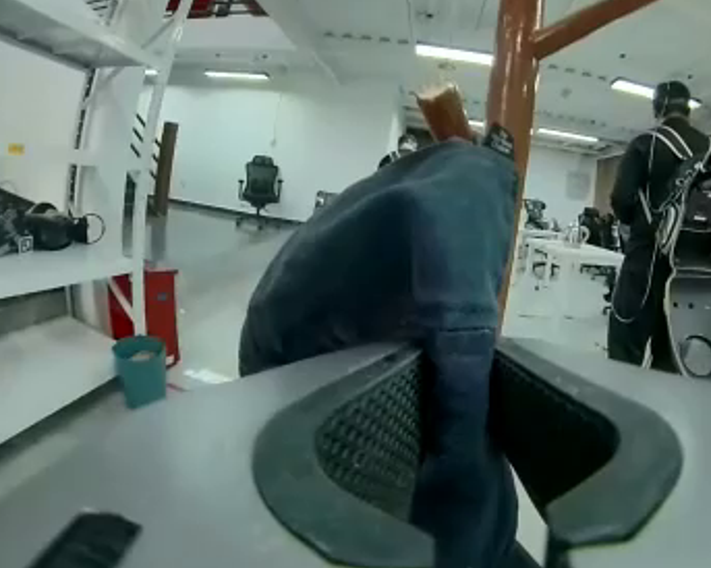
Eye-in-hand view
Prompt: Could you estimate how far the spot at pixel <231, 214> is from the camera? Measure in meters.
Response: 5.0 meters

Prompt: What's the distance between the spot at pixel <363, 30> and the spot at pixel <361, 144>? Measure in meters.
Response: 1.6 meters

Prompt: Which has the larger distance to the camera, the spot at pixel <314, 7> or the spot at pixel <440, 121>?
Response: The spot at pixel <314, 7>

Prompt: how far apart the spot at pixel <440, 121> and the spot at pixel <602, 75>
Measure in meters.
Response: 4.3 meters

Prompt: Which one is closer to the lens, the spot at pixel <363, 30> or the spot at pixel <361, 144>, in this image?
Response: The spot at pixel <363, 30>

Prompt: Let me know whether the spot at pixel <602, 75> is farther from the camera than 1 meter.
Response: Yes

